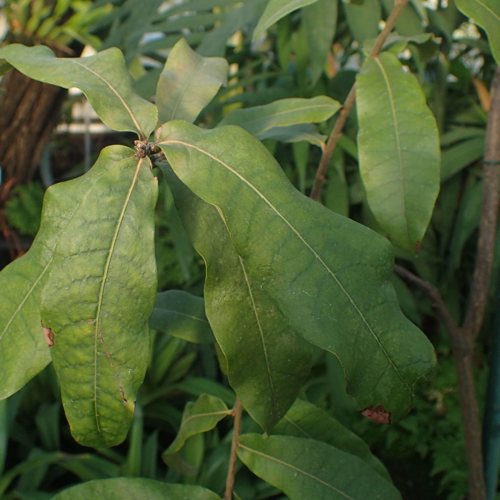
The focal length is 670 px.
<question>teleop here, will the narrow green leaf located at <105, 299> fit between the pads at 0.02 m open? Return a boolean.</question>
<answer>False</answer>
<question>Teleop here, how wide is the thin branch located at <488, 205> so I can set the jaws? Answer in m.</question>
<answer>Roughly 0.012 m.</answer>
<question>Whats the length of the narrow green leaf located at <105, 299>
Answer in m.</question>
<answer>Roughly 0.123 m.</answer>
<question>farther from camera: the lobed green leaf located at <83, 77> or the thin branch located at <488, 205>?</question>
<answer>The thin branch.</answer>
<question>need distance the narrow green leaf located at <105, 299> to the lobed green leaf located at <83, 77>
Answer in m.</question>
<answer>Roughly 0.115 m.</answer>
